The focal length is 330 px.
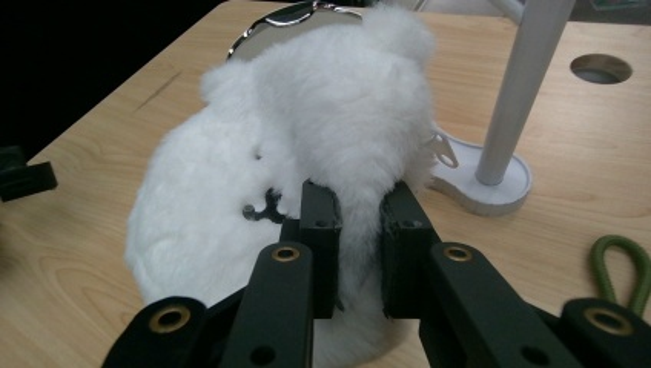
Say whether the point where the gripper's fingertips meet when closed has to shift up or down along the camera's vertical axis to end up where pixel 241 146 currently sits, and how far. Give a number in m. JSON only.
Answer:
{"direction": "up", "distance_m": 0.022}

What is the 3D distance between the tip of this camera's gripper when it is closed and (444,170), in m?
0.179

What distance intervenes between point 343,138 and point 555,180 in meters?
0.242

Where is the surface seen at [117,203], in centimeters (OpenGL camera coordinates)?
(-20.5, -1.9, -32.8)

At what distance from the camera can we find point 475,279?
0.062 metres

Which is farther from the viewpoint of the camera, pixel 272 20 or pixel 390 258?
pixel 272 20

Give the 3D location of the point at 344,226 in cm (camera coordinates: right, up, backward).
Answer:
(0.5, -1.1, -8.7)

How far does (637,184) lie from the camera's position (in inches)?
9.68

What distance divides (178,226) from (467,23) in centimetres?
42.8

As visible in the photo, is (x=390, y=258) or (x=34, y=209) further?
(x=34, y=209)

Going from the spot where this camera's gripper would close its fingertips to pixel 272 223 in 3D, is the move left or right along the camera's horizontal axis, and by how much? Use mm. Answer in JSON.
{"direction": "left", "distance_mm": 26}

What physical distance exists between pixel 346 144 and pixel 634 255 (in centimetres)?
23.4

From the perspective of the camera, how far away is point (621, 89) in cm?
30.5

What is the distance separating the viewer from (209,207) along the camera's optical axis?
0.123 meters

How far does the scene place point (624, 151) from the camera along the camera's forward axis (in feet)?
0.871

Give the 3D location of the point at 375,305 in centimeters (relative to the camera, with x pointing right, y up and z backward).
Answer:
(1.3, -3.1, -8.6)

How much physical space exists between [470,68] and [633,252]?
22.7 cm

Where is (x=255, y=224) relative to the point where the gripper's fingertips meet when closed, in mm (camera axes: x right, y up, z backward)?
(-32, -7, 0)

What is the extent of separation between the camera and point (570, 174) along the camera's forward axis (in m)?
0.261

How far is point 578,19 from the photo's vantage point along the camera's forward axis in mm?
1400

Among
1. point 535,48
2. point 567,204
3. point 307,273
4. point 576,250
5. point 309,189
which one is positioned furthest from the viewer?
point 567,204

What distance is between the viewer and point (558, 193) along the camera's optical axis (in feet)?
0.829

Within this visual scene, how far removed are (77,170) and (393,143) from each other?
403 millimetres

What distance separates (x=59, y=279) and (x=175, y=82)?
0.275 meters

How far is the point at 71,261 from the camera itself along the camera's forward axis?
0.960 feet

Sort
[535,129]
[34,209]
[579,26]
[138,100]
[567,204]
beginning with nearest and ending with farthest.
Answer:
[567,204]
[535,129]
[34,209]
[579,26]
[138,100]

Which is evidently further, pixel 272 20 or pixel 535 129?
pixel 535 129
